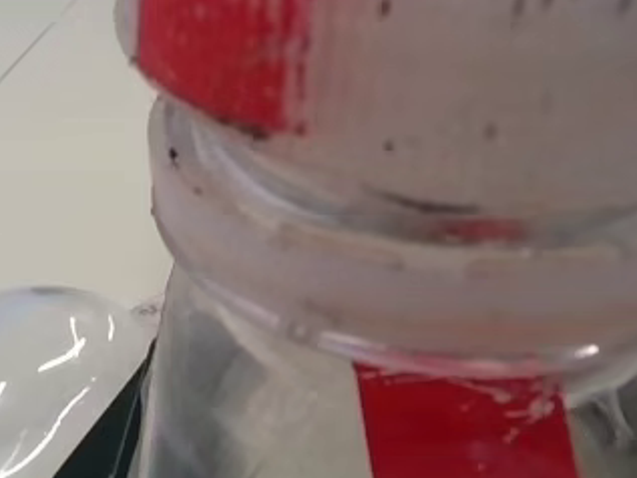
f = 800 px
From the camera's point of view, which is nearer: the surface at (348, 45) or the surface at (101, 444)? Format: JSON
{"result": "surface at (101, 444)"}
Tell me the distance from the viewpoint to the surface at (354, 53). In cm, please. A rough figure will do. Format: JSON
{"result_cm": 10}
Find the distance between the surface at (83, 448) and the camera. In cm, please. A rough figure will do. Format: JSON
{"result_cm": 8}
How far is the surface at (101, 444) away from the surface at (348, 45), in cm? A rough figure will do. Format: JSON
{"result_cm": 6}
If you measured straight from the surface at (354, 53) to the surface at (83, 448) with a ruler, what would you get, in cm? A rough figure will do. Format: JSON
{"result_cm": 6}
